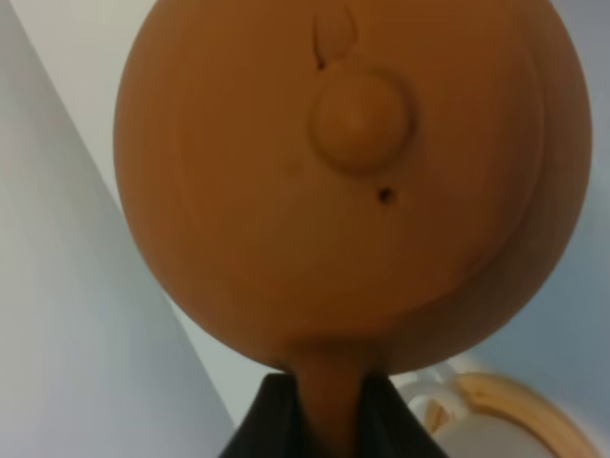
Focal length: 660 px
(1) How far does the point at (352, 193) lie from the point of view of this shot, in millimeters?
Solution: 97mm.
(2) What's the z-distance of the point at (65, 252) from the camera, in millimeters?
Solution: 446mm.
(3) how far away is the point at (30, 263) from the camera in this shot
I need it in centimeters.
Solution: 42.9cm.
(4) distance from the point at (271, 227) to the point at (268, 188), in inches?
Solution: 0.2in.
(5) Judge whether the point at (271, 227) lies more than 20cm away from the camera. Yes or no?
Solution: No.
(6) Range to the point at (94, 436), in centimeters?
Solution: 45.0cm.
